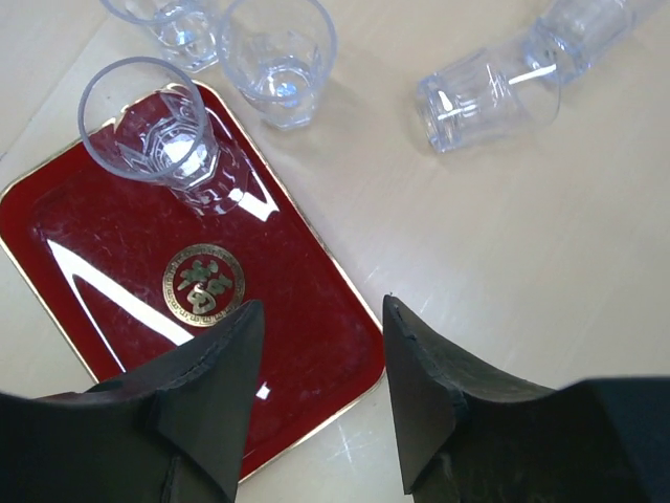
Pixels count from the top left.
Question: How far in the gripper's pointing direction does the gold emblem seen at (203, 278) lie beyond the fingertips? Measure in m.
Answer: Around 0.086 m to go.

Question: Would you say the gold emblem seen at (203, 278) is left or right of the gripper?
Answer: Left, judging by the image.

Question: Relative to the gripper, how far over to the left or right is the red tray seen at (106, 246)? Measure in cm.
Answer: Best guess: 14.9 cm left.

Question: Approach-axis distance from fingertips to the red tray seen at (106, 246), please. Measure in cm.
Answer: Approx. 10.1 cm.

